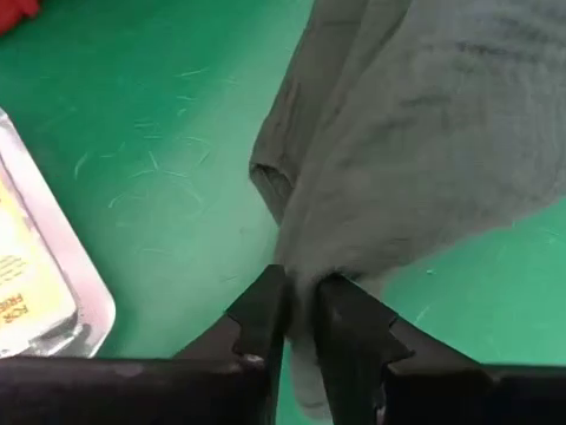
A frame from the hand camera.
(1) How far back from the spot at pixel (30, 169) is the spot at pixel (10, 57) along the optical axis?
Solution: ~1.7in.
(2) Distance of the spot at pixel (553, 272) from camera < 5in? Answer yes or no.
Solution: No.
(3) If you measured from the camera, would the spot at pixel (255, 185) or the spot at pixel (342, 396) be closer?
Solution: The spot at pixel (342, 396).
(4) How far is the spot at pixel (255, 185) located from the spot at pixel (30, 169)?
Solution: ~4.5in.
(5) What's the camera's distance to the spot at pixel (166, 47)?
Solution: ~9.0in.
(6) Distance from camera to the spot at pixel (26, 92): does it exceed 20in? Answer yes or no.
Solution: No.
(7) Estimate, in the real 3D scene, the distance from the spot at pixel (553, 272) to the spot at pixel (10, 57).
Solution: ~13.3in.
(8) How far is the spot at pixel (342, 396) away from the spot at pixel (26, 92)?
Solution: ~9.5in.
